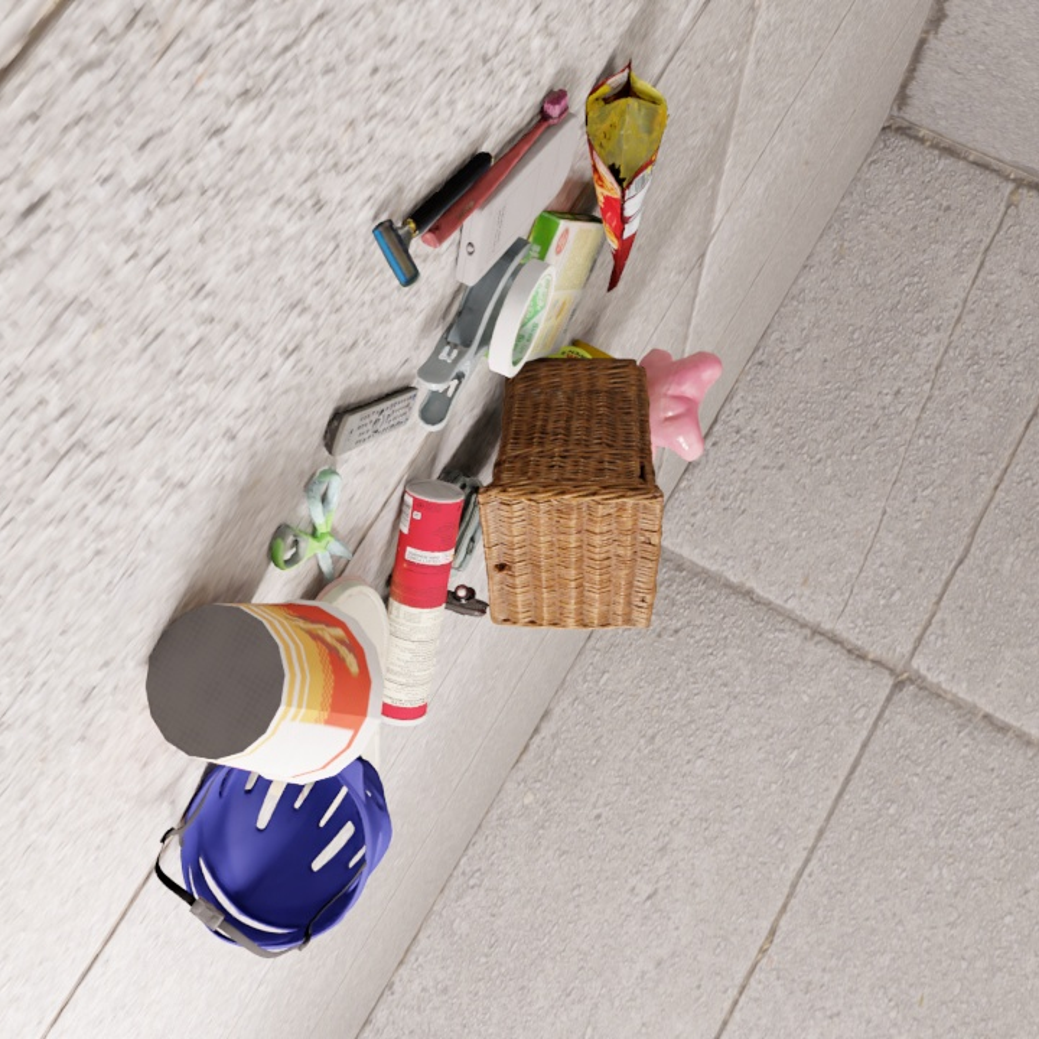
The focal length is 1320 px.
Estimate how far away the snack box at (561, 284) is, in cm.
117.3
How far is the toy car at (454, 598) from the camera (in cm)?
122.5
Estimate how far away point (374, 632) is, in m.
1.083
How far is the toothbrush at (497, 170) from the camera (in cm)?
91.5
